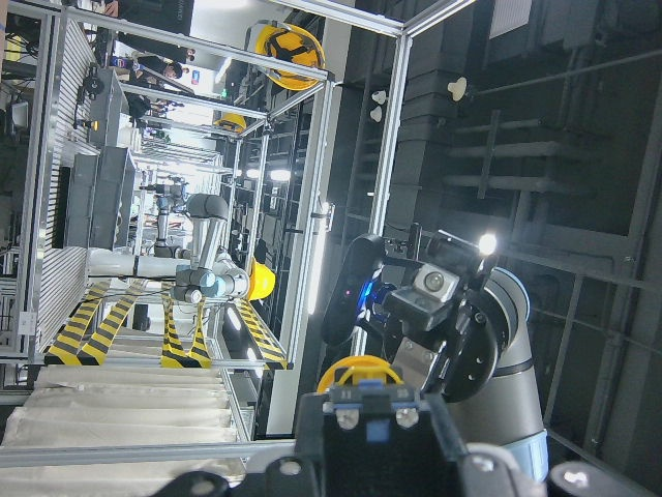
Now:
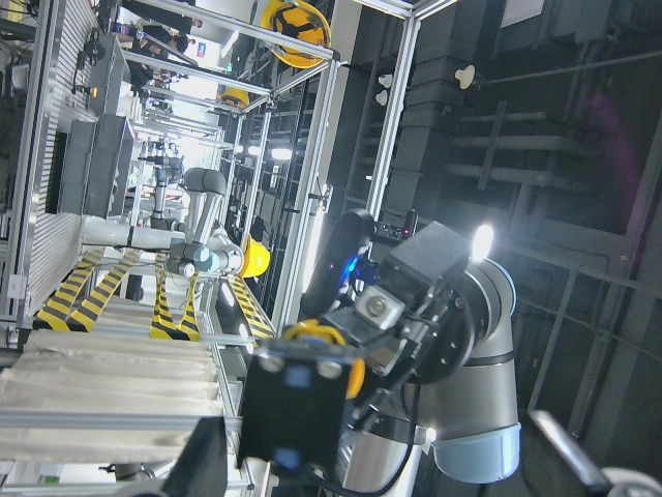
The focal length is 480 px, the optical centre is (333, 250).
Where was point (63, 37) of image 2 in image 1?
[63, 74]
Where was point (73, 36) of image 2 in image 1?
[73, 72]
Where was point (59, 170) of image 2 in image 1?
[64, 204]
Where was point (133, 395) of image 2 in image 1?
[146, 425]
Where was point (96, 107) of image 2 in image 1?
[97, 140]
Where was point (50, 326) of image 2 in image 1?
[61, 361]
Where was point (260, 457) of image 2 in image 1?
moved
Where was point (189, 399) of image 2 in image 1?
[203, 427]
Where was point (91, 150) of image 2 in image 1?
[95, 183]
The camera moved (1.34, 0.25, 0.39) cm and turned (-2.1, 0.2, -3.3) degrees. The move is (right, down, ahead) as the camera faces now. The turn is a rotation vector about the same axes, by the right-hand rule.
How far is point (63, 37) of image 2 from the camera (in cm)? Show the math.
Same point in image 1: (63, 74)
Lens distortion: small
Without the rotation = (63, 74) rotated by (2.1, -0.2, 3.3) degrees = (68, 38)
Shift in x = 68 - 63 = 5 px, too small to triangulate
Depth ≈ 156.6 cm
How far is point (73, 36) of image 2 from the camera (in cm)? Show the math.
Same point in image 1: (73, 72)
Lens distortion: small
Without the rotation = (73, 72) rotated by (2.1, -0.2, 3.3) degrees = (78, 36)
Shift in x = 78 - 73 = 5 px, too small to triangulate
Depth ≈ 170.0 cm
